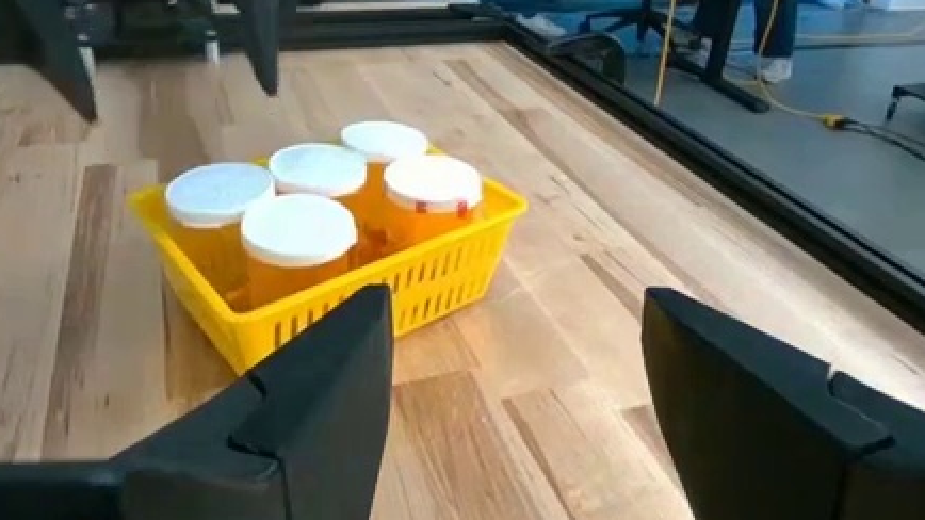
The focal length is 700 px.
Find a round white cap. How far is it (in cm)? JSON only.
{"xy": [318, 169], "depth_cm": 31.7}
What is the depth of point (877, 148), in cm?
284.8
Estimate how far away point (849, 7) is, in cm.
470.1
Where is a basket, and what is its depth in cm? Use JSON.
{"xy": [437, 275], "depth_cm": 31.3}
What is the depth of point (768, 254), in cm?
41.7
